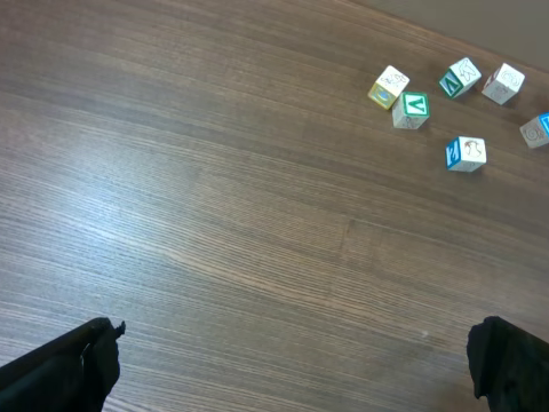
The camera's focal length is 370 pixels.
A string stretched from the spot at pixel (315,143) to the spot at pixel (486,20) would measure 271 millimeters.
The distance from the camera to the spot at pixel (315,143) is 416 millimeters.
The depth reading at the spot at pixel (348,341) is 356 millimeters.
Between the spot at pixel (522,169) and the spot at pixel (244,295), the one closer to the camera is the spot at pixel (244,295).
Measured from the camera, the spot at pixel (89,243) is 365 millimeters away.
